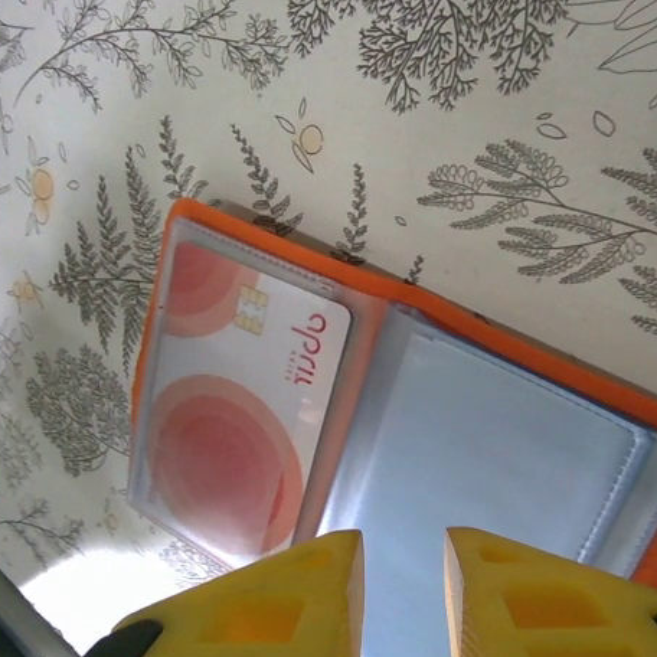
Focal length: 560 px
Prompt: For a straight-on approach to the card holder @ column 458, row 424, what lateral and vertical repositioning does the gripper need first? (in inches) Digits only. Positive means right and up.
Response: (0.5, 0.0)

